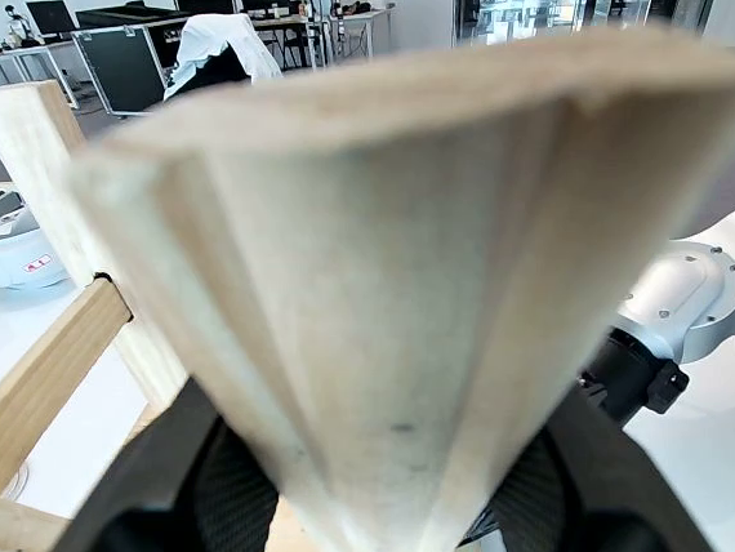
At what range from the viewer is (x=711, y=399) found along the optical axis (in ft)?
0.911

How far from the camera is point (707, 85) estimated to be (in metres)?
0.035

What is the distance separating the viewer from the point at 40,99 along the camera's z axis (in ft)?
0.514

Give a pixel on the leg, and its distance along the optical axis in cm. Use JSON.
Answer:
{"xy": [397, 297], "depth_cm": 4.4}

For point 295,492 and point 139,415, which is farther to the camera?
point 139,415

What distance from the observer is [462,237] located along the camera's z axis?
4.1 cm

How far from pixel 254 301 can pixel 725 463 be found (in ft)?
1.097

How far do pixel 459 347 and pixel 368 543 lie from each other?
60 mm

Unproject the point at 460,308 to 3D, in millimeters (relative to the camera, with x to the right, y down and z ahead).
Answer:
(11, 4, 45)

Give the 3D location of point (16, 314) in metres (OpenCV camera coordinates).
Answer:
(-0.404, 0.045, 0.458)

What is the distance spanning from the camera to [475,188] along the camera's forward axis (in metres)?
0.038

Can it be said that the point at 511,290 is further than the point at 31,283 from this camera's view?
No

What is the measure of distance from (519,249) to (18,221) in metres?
0.710

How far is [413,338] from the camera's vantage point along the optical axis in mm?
47

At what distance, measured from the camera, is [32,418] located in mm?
140

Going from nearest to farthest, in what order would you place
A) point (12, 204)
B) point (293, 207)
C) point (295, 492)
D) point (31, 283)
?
1. point (293, 207)
2. point (295, 492)
3. point (31, 283)
4. point (12, 204)

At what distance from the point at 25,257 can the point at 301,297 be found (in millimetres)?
571

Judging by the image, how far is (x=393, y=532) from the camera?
0.076 meters
